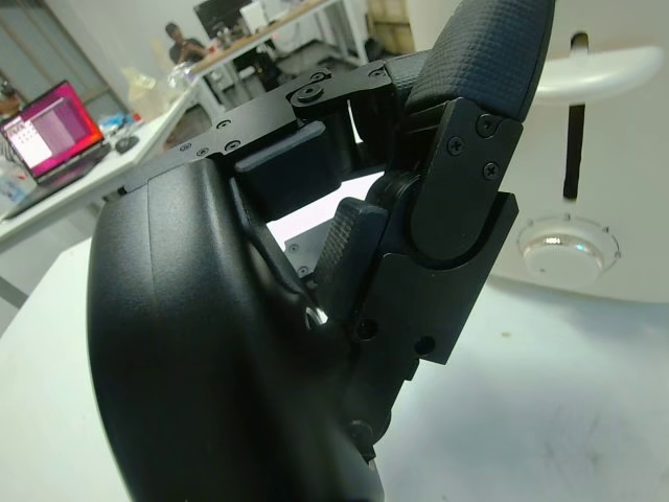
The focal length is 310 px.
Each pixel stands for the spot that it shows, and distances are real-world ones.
The distance from point x=234, y=84 to point x=574, y=129 is 290.9 centimetres.
The depth of point x=95, y=446 is 23.5 centimetres.
The vector from point x=585, y=99 to point x=53, y=178 has a length of 137.8 centimetres.
